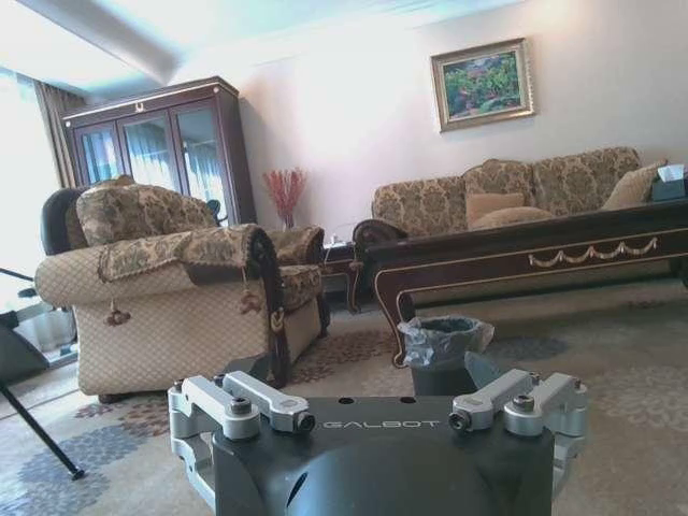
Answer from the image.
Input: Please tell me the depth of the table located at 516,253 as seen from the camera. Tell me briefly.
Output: 1.64 m or so.
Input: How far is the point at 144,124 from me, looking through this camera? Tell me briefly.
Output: It's 3.71 m away.
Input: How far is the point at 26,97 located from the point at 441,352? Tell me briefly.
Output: Just about 4.27 m.
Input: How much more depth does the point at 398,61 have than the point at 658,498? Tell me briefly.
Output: 2.93 m farther.
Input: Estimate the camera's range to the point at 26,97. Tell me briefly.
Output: It's 3.63 m away.
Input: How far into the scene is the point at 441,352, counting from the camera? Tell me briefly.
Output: 1.15 m.
